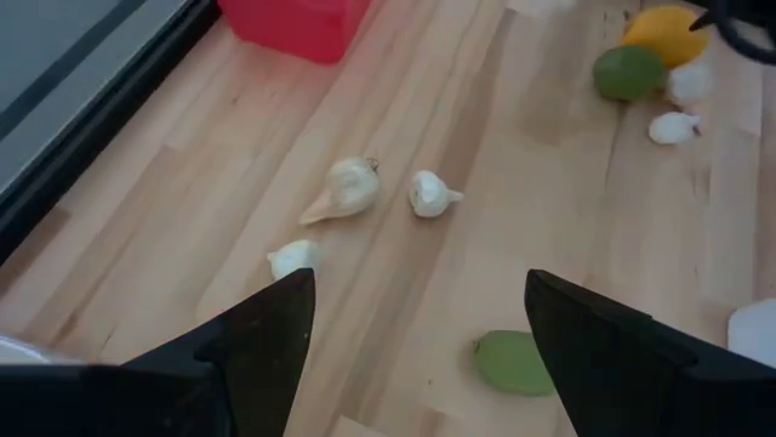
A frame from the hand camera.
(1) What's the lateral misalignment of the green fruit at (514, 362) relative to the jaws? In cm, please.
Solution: 6.5 cm right, approximately.
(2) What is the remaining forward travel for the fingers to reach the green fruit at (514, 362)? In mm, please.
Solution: Still 97 mm.
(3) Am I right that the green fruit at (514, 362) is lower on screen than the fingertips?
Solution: Yes.
